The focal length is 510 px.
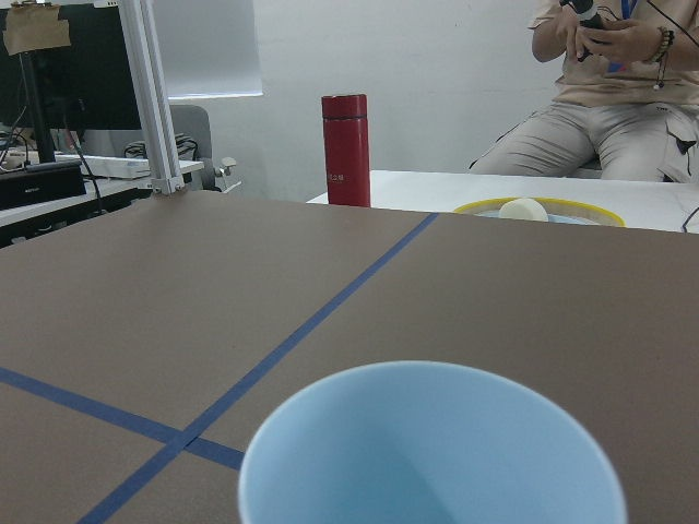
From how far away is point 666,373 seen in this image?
0.273 meters

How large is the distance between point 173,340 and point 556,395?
0.240 metres

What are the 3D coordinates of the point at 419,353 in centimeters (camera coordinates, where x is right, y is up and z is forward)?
(4.3, -5.4, 30.8)

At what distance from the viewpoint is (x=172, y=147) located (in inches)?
28.06

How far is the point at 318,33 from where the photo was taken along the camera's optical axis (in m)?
2.536

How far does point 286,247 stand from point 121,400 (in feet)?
0.810

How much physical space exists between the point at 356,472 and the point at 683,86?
1504 mm

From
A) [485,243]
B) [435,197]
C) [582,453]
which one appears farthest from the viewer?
[435,197]

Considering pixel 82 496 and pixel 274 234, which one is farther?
pixel 274 234

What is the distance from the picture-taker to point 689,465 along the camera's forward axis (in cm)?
21.3

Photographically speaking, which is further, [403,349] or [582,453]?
[403,349]

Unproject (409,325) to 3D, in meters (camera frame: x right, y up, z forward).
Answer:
(0.040, -0.042, 0.340)

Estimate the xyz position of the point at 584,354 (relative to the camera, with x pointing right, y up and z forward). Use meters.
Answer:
(0.137, -0.053, 0.295)

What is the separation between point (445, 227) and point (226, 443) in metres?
0.348

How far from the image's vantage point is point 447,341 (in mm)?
319

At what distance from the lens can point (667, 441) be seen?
22.7 cm

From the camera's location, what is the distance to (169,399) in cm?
28.0

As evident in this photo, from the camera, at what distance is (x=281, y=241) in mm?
516

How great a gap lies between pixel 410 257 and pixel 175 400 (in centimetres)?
24.6

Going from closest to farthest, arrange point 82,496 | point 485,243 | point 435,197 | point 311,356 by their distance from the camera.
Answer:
point 82,496 → point 311,356 → point 485,243 → point 435,197

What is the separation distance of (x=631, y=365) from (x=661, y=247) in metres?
0.207

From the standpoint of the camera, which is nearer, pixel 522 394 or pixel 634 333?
pixel 522 394

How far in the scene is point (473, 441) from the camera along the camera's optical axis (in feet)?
0.461
